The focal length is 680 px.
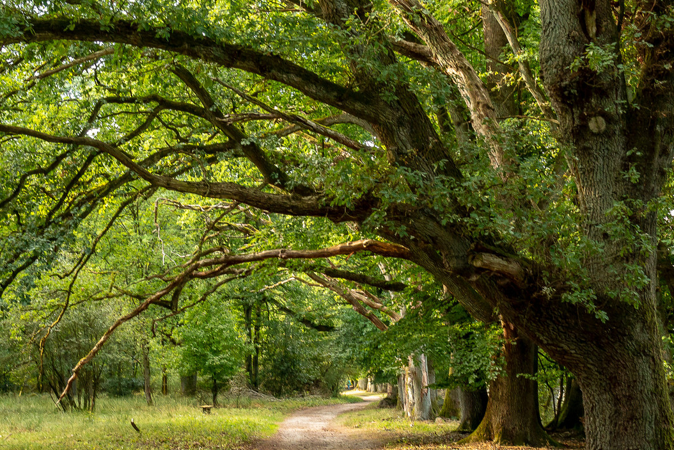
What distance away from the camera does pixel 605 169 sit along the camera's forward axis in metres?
8.70

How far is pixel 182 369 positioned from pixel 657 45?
24.5 meters

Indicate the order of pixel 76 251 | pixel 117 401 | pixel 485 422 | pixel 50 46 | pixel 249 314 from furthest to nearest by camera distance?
1. pixel 249 314
2. pixel 117 401
3. pixel 485 422
4. pixel 76 251
5. pixel 50 46

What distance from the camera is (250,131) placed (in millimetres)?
12248

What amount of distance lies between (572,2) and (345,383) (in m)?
67.6

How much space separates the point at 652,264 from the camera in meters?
9.20

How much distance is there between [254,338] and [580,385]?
35.1 meters

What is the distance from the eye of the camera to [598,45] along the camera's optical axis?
8.29m

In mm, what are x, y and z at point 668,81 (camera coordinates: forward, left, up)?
(8697, -4148, 1782)

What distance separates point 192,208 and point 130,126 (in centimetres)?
322

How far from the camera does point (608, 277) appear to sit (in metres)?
8.41

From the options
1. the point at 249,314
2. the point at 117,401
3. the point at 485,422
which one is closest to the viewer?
the point at 485,422

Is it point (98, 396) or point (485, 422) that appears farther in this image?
point (98, 396)

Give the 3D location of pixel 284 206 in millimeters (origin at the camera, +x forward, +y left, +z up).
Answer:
(8377, 638, 220)

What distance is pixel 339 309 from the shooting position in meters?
33.1

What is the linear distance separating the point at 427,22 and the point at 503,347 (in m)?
8.13

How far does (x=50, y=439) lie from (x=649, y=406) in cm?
1352

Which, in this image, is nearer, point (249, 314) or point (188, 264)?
point (188, 264)

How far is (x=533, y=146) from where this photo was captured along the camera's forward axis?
11.2 m

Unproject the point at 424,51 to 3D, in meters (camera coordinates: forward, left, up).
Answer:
(11.27, -1.41, 2.79)

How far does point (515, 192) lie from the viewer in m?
8.11

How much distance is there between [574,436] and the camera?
783 inches

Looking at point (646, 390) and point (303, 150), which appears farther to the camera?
point (303, 150)
